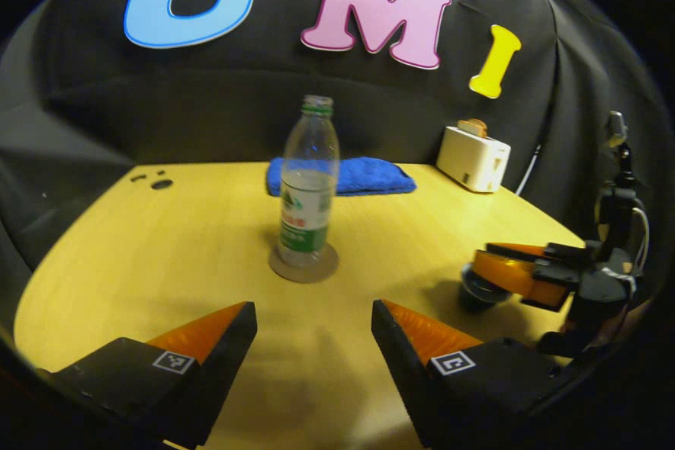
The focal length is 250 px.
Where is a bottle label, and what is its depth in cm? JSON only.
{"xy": [303, 213], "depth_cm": 25.9}
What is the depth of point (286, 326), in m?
0.23
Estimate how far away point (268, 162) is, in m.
0.65
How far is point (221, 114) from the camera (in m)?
0.50
